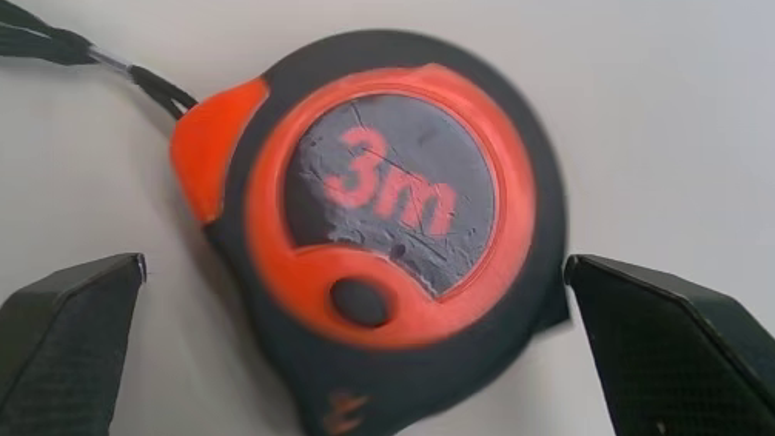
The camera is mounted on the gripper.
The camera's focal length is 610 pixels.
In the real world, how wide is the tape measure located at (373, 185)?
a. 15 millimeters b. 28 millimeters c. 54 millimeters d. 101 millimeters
c

